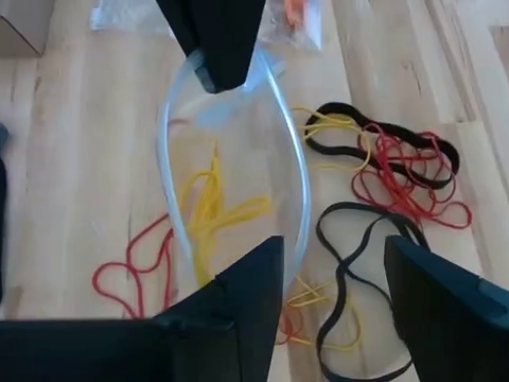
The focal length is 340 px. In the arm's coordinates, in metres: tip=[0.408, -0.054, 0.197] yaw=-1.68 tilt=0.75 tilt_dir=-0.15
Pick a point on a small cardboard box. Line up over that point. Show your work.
Small cardboard box: at (5, 22)
Going straight down, the gripper lands at: (312, 306)
Error right in the image ≈ -0.273 m
Error up in the image ≈ 0.235 m
Image right, in the arm's axes = (cos(yaw), sin(yaw)) = (cos(-1.68), sin(-1.68)) = (-0.109, -0.994)
Image up, in the arm's axes = (-sin(yaw), cos(yaw)) = (0.994, -0.109)
Move = error right × image right + error up × image up = -0.273 × (-0.109, -0.994) + 0.235 × (0.994, -0.109) = (0.263, 0.246) m
Goal = tip + move = (0.408, -0.054) + (0.263, 0.246) = (0.671, 0.192) m
Distance to move = √(0.263² + 0.246²) = 0.360 m
Lined up before the move (within 0.02 m)? 0.360 ≥ 0.02, so no
